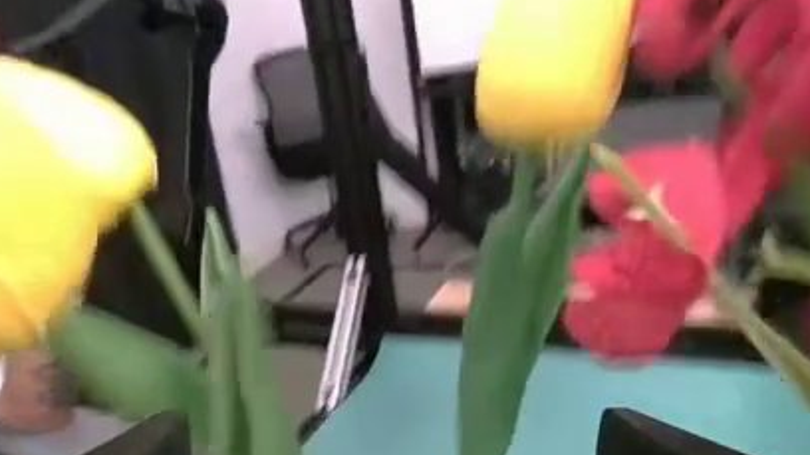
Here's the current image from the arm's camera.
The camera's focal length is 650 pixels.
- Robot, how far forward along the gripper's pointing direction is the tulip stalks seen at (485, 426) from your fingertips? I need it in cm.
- 5.0cm
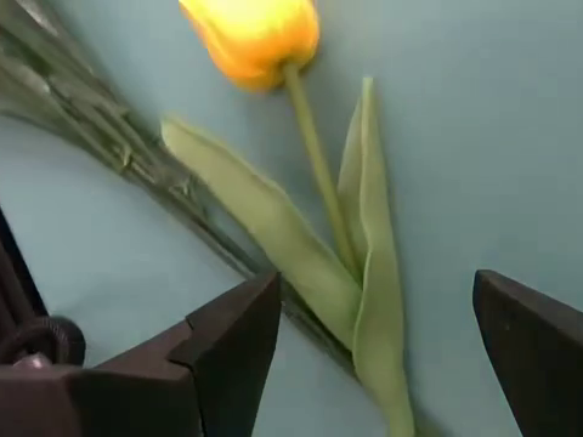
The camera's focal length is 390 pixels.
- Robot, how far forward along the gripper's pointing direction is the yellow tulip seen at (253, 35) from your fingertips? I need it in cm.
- 1.8cm
